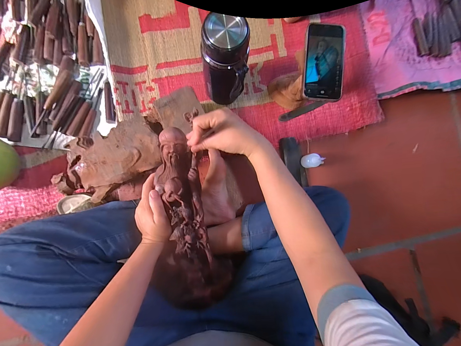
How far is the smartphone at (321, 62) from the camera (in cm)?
38.2
